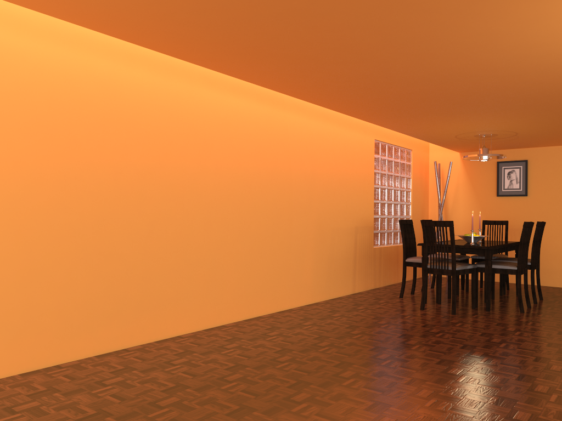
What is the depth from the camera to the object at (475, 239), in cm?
492.6
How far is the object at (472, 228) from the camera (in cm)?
467.1
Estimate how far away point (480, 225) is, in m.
5.13
